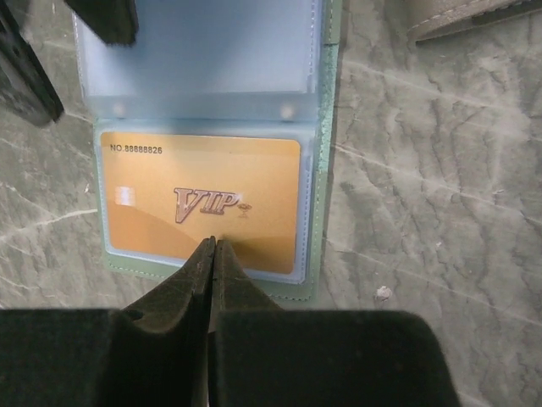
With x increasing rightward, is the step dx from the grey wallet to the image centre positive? no
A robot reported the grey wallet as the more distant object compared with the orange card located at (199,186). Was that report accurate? no
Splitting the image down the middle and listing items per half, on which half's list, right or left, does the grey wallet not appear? left
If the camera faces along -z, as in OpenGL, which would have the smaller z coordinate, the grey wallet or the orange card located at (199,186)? the orange card
